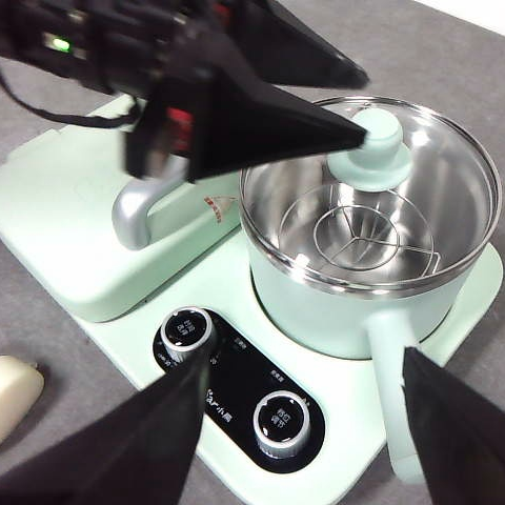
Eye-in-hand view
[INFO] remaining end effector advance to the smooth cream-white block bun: 6.5 in
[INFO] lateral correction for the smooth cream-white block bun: left
